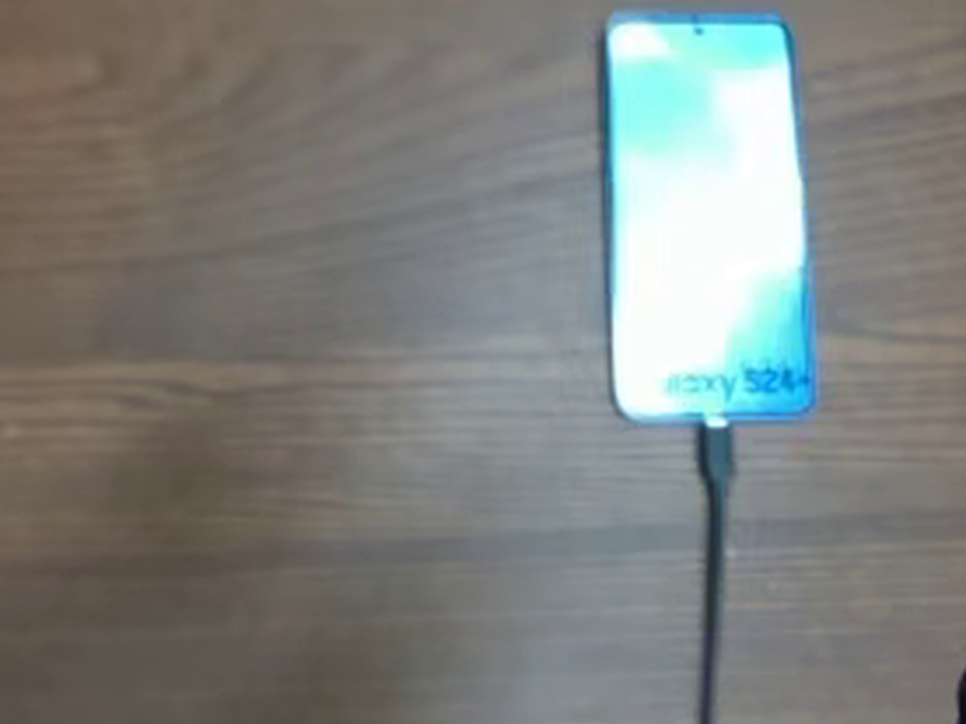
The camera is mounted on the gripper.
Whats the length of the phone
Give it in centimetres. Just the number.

16.0

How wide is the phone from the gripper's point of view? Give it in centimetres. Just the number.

7.6

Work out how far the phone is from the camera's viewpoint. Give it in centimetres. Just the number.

43.5

